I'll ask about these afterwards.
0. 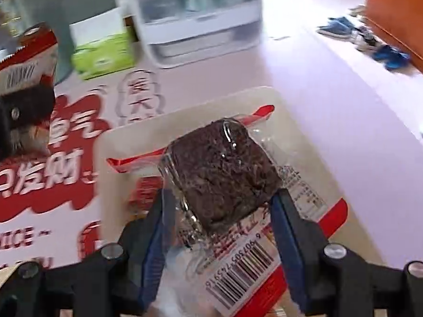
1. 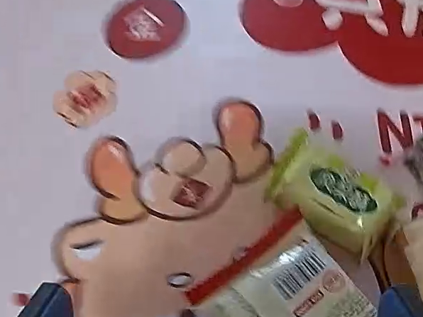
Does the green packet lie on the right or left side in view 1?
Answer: right
